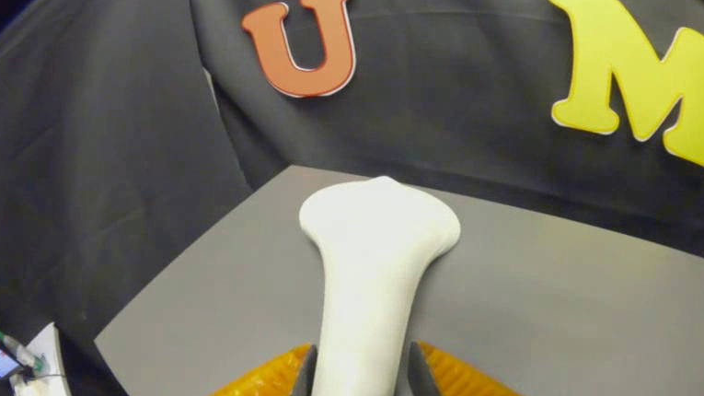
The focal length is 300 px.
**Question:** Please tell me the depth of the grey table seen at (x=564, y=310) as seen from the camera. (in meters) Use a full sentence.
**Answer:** The grey table seen at (x=564, y=310) is at a depth of 0.147m.

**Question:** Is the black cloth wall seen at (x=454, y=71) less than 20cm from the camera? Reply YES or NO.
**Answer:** NO

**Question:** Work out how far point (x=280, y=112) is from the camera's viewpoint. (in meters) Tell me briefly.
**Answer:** Point (x=280, y=112) lies at roughly 0.642m from the camera.

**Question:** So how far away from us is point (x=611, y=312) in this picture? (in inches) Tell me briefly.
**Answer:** The camera sees point (x=611, y=312) at a depth of 5.2in.

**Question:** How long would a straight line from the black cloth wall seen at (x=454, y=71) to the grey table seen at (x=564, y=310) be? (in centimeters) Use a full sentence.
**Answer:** Going straight from the black cloth wall seen at (x=454, y=71) to the grey table seen at (x=564, y=310) covers 42.5cm.

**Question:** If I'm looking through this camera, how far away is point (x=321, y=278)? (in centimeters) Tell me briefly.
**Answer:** Point (x=321, y=278) lies at roughly 20.6cm from the camera.

